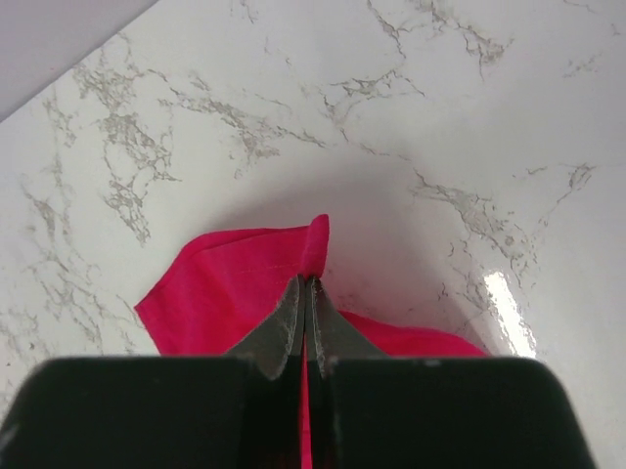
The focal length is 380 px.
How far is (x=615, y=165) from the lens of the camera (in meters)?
0.174

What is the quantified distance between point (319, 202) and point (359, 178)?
2.7 centimetres

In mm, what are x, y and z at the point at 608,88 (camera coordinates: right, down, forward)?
(135, -67, 172)

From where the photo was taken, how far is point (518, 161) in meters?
0.186

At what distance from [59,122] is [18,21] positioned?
0.242 ft

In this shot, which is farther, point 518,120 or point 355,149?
point 355,149

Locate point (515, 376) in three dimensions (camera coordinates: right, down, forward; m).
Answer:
(0.018, 0.012, 0.033)

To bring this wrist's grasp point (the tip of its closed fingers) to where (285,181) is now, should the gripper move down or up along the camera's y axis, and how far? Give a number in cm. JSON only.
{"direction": "up", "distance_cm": 5.3}

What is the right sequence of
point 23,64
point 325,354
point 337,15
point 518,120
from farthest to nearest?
point 23,64
point 337,15
point 518,120
point 325,354

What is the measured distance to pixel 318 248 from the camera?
16.0 cm

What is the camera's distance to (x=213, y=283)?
0.245 metres

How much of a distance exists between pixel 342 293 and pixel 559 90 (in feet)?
0.488

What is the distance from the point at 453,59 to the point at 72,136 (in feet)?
0.858

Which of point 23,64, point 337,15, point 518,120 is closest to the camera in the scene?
point 518,120

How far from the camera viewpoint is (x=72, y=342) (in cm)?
29.8

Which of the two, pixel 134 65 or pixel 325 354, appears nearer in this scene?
pixel 325 354

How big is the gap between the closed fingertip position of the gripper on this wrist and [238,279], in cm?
9.9

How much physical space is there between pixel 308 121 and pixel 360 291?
4.00 inches

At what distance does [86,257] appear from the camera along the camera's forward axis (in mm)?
284

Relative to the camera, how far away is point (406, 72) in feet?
0.653

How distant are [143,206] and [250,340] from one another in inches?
8.15

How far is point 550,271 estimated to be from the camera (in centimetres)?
18.6

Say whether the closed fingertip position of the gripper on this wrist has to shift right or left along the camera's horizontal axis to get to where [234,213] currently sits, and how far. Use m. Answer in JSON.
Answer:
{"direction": "left", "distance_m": 0.046}

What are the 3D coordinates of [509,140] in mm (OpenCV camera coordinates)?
(97, -47, 187)

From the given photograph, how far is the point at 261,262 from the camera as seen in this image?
9.14 inches

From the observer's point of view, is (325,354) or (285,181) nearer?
(325,354)

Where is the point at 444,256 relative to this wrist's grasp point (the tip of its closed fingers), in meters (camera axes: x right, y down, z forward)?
(0.072, -0.010, 0.053)
